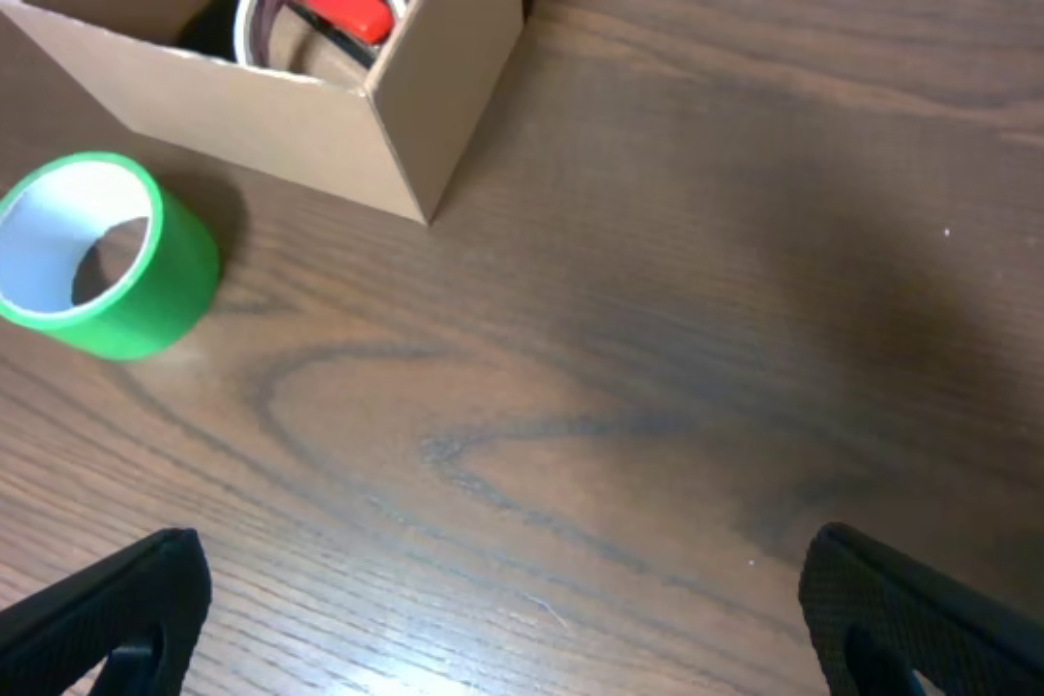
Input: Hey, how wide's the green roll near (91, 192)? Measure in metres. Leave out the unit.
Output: 0.097
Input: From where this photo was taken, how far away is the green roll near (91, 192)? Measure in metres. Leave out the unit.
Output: 0.308
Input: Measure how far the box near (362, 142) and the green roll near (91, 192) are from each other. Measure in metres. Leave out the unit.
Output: 0.153
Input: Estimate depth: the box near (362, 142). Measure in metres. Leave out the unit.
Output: 0.260
